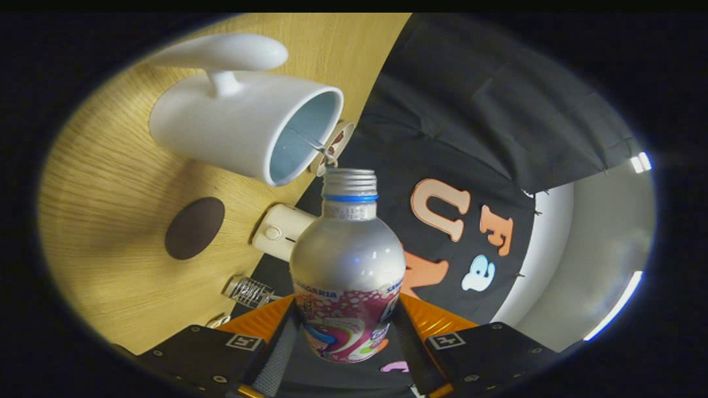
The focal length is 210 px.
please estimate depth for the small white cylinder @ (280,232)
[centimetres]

39.2cm.

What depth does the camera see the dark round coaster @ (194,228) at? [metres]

0.205m.

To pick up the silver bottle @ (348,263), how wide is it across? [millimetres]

61mm.

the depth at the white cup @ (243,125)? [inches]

3.0in.

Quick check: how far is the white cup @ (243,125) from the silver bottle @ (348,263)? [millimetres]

85mm.

